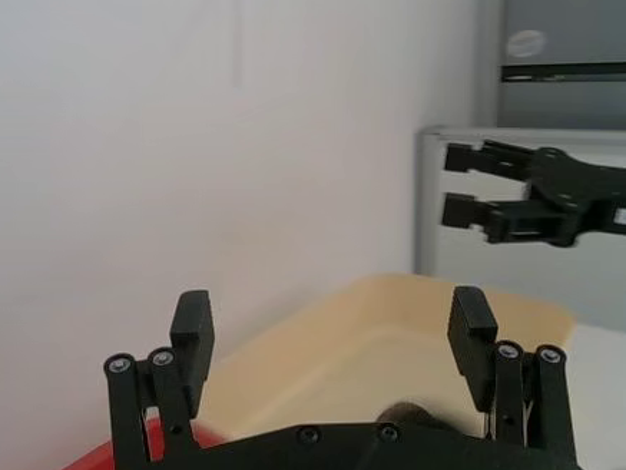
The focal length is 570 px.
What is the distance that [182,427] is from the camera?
0.474 feet

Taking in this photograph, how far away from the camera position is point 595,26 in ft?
3.626

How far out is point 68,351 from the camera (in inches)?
18.55

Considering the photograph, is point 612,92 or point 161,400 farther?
point 612,92

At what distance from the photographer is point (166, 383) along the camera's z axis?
15.3cm

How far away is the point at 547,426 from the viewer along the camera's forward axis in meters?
0.141

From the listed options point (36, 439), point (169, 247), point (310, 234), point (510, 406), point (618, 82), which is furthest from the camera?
point (618, 82)

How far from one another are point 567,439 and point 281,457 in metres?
0.073

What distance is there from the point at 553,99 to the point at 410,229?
0.435 metres

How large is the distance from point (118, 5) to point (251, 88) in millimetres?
204

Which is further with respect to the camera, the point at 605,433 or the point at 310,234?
the point at 310,234

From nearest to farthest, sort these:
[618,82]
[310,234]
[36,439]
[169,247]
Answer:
[36,439] < [169,247] < [310,234] < [618,82]

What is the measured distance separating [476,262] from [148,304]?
22.71 inches

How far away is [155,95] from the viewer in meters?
0.535

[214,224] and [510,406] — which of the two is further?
[214,224]

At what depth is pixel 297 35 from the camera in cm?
73.1

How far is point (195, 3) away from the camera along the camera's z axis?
1.861 feet

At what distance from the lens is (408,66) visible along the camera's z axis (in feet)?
3.393

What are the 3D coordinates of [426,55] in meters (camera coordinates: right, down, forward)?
(0.219, -0.346, 1.093)

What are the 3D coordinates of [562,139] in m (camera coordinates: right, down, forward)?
(0.364, -0.139, 0.819)

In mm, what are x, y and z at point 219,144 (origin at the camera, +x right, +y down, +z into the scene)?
(-102, -100, 626)

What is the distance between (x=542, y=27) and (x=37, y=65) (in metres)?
1.034

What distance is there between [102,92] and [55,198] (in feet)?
0.325
